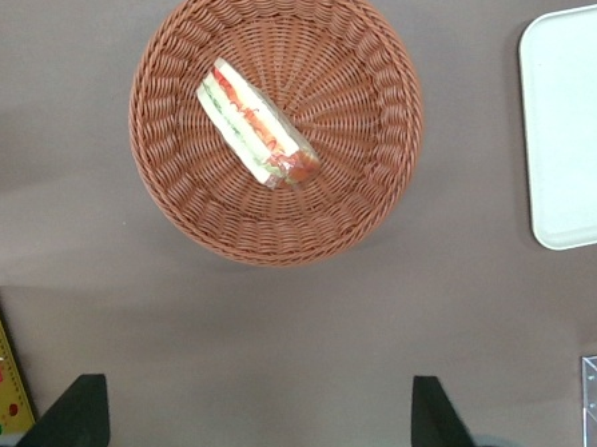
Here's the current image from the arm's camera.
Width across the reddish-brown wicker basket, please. ~29.0 cm.
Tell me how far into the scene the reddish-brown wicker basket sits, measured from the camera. ~56.5 cm.
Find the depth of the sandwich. ~47.1 cm.
